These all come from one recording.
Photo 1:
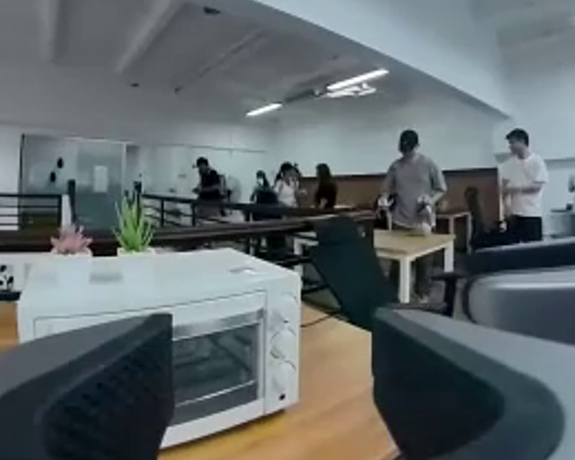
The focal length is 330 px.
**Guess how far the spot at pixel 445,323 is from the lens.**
It's about 0.3 ft away.

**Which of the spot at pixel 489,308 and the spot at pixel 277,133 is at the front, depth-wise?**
Going with the spot at pixel 489,308.

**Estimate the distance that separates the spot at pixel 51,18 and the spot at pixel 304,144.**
Looks like 14.5 ft.

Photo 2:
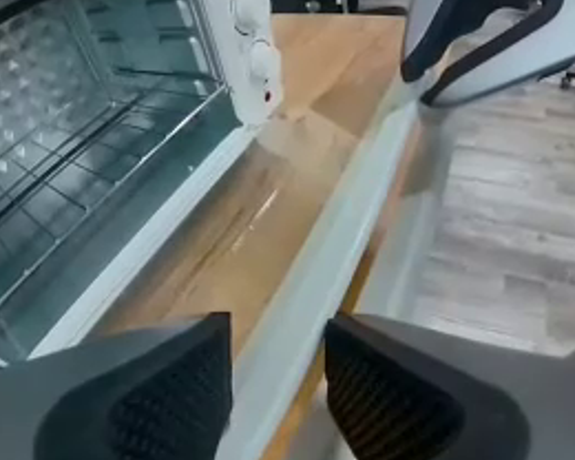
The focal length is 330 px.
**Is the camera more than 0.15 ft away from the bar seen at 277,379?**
Yes.

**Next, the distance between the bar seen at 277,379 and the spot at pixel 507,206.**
approx 4.2 ft

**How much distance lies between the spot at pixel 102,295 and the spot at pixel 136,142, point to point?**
Roughly 0.7 ft in a straight line.

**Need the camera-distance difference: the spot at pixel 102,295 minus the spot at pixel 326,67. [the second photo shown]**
That's about -0.7 ft.

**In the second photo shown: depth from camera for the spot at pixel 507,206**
Maybe 3.6 ft.

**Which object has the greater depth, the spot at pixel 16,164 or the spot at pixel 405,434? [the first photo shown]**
The spot at pixel 16,164 is deeper.

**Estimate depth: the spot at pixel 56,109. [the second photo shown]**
About 1.2 ft.

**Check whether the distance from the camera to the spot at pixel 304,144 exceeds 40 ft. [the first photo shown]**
No.

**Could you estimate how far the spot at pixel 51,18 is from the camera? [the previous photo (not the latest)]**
It's about 10.4 ft away.

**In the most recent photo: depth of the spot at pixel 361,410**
About 0.3 ft from the camera.

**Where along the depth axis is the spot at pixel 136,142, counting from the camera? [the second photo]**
Roughly 1.2 ft.

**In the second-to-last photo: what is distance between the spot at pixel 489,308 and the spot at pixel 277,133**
approx 19.7 ft

